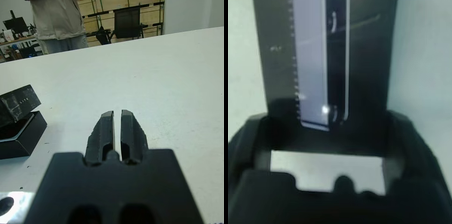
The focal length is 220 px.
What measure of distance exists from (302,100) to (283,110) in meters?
0.011

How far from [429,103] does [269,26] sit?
0.104 m

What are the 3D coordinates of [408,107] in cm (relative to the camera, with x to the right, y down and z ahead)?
(4.3, -0.3, 14.5)

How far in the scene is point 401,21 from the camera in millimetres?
140

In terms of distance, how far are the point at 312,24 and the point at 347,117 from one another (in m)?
0.043

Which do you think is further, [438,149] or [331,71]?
[438,149]

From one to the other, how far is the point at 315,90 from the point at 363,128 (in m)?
0.029

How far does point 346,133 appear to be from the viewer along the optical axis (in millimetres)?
108

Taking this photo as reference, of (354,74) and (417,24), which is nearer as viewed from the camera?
(354,74)

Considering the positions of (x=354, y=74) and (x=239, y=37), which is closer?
(x=354, y=74)

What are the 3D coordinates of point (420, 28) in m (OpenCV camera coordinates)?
(0.048, -0.049, 0.142)

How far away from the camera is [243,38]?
0.143 m

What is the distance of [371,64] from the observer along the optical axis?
9.9 cm

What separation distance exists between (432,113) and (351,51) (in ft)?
0.255

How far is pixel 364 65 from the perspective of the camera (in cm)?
9.9

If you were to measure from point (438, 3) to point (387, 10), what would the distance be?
65 millimetres

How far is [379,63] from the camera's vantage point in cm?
9.9

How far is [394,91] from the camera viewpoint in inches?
5.69

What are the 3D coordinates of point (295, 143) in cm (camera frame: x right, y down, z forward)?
(-2.3, 1.6, 11.1)

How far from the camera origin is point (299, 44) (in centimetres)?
9.8

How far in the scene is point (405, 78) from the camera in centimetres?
14.4
